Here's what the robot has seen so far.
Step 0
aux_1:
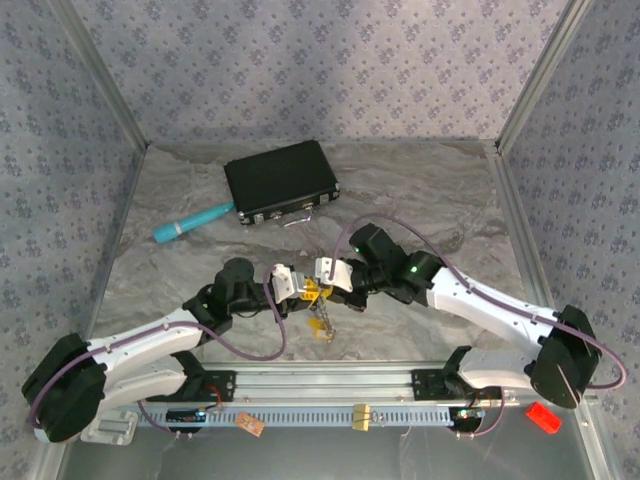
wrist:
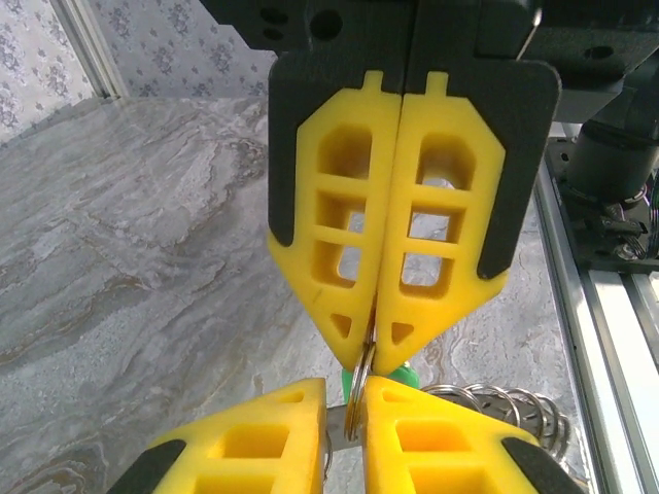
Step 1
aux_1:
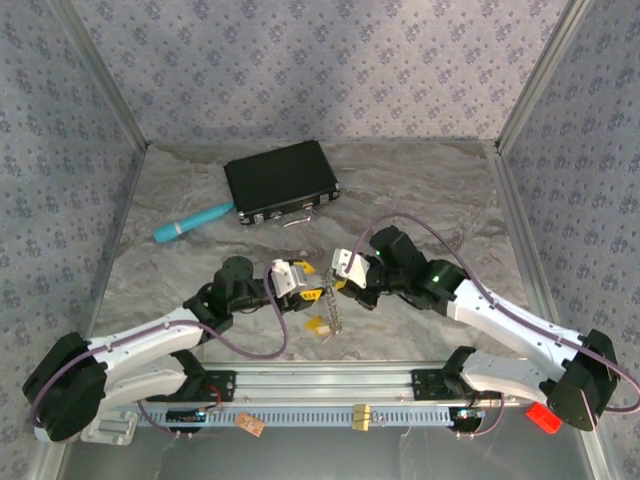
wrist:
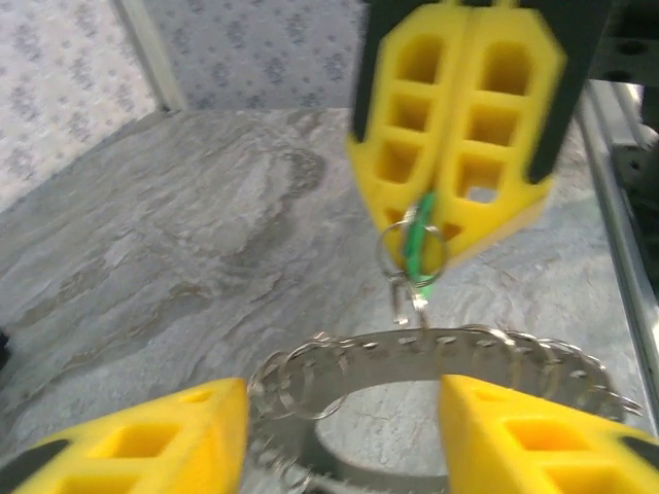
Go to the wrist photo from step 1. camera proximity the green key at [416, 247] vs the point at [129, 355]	green key at [416, 247]
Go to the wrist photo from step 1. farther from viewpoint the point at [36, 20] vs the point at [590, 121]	point at [36, 20]
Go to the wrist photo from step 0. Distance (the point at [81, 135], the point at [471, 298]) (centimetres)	67.2
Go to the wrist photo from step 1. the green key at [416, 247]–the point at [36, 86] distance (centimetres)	71.4
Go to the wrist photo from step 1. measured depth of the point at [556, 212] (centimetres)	37.4
